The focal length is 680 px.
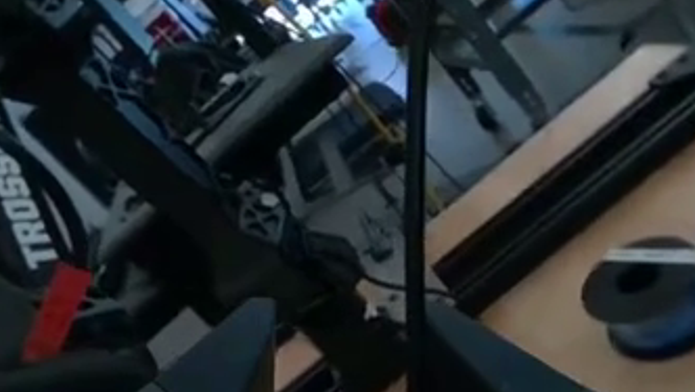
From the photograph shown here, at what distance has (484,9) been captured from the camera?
7.441ft

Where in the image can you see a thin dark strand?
[415,149]

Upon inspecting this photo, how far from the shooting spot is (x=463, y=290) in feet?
1.762

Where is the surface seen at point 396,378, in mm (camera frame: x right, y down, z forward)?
(37, 143, 532)

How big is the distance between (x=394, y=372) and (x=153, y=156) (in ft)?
0.822

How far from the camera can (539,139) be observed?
2.199ft

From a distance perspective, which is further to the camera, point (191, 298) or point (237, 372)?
point (191, 298)

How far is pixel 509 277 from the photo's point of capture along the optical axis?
0.528m

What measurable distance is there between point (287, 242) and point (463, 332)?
401mm

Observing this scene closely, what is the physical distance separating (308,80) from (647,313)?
605 mm

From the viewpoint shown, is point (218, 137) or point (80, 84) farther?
point (218, 137)

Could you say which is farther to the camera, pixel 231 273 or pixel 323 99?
pixel 323 99

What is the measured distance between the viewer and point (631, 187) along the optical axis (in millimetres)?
523

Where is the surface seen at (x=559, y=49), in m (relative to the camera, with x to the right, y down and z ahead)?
(0.876, -0.610, 2.925)

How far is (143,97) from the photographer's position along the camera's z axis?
45.3cm

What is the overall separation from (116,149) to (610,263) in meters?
0.318

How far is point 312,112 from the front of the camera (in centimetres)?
92.0

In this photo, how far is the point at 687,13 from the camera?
91.12 inches
